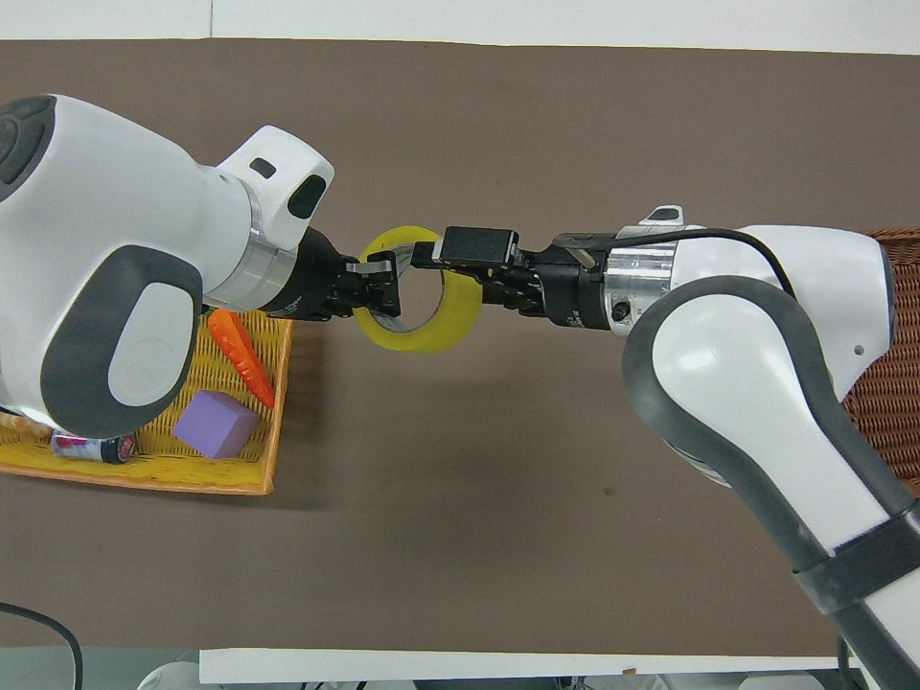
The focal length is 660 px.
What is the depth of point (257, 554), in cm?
82.9
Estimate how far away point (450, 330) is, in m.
0.572
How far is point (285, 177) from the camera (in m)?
0.436
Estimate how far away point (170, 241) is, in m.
0.366
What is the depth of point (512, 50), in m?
0.885
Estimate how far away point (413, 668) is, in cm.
81.8
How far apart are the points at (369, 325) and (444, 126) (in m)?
0.401
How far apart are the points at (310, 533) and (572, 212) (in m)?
0.537
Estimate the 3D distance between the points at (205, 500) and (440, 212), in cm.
47.4
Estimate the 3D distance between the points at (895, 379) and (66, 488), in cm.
106.2
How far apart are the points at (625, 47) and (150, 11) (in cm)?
64.5
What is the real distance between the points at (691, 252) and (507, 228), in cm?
45.0
